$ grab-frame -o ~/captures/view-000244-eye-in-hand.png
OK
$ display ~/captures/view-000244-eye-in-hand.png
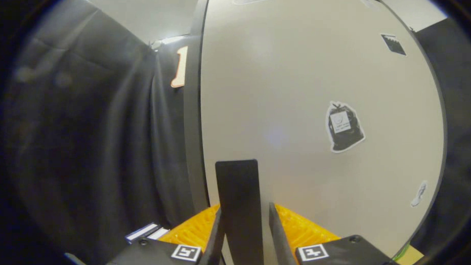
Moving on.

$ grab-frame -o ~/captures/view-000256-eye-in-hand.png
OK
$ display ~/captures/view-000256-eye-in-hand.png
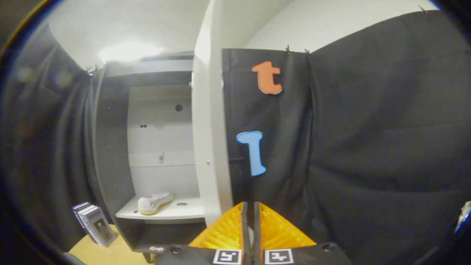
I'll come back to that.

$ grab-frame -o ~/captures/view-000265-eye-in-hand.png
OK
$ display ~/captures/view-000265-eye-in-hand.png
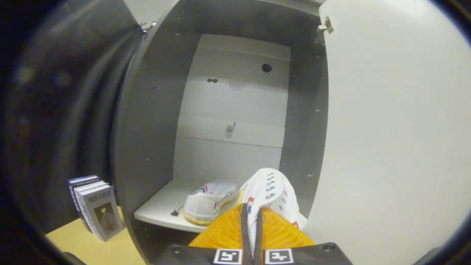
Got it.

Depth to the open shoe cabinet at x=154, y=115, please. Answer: 33.6 cm
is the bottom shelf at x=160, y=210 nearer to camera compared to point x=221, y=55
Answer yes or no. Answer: yes
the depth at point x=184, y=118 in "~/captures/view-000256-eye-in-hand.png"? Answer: 74.9 cm
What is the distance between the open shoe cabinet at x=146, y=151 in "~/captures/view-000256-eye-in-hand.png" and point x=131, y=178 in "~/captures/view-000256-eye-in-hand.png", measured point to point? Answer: 16.9 cm
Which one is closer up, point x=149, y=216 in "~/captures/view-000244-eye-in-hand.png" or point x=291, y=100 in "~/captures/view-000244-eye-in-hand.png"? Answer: point x=291, y=100 in "~/captures/view-000244-eye-in-hand.png"
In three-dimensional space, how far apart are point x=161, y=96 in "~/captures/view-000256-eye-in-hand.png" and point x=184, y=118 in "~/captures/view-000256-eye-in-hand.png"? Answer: 17.7 cm
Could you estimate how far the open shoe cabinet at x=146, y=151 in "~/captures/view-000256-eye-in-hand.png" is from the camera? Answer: 68.2 cm
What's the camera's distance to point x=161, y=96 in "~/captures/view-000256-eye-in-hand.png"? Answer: 73.8 cm
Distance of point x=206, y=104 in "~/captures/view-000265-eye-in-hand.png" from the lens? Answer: 52.5 cm
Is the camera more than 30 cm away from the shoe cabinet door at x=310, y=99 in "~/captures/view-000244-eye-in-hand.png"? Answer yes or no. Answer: no
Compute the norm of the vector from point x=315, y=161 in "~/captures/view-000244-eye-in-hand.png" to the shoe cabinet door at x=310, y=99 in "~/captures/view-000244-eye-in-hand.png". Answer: 5.4 cm
